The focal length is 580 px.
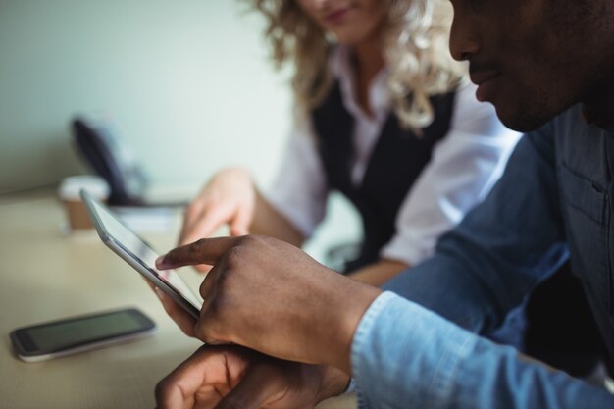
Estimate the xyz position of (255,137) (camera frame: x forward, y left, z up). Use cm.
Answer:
(187, 16, 21)

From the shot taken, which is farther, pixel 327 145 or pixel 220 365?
pixel 327 145

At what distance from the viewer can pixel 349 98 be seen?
1213mm

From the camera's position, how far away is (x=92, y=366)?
2.09 ft

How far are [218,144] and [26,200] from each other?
1.86ft

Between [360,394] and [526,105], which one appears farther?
[526,105]

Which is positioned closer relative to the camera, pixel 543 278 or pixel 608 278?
pixel 608 278

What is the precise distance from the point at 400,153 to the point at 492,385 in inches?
28.2

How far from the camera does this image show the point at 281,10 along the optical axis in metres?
1.27

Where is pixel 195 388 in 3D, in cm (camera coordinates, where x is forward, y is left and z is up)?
(51, 10, -16)

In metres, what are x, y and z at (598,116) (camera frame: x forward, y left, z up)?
(0.63, -0.31, 0.10)

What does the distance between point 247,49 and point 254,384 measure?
1417 mm

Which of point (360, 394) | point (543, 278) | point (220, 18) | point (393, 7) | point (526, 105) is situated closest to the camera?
point (360, 394)

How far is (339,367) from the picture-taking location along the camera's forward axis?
1.53 feet

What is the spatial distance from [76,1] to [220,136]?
54 cm

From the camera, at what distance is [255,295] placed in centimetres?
49

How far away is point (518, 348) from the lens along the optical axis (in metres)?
0.95

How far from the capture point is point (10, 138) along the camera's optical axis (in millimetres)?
1605

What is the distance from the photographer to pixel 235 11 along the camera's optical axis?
1.72 meters

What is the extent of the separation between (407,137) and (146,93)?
3.04 feet

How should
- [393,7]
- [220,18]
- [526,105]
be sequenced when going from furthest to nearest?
[220,18], [393,7], [526,105]

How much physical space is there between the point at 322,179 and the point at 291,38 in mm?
324

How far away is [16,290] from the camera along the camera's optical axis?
891 mm
